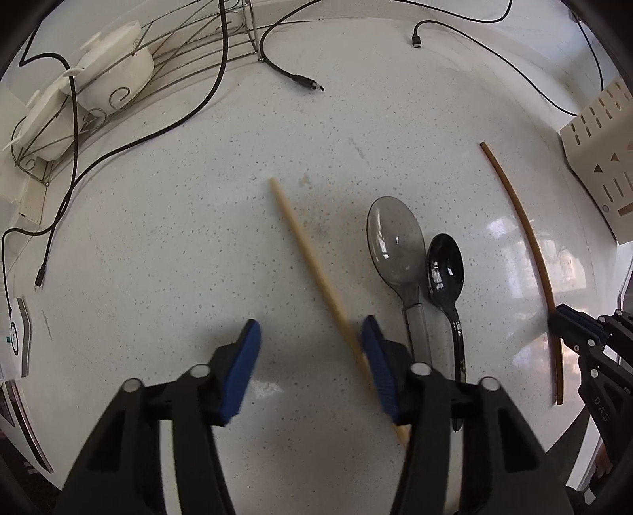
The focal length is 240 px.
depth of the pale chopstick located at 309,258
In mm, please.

133 mm, roughly.

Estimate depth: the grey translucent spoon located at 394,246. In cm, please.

Maybe 12.2 cm.

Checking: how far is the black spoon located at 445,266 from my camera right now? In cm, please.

About 11.8 cm from the camera.

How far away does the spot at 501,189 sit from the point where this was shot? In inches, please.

It's roughly 5.6 in from the lens.

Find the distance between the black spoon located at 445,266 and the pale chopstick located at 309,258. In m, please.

Straight line: 0.076 m.

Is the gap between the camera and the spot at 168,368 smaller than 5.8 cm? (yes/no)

no

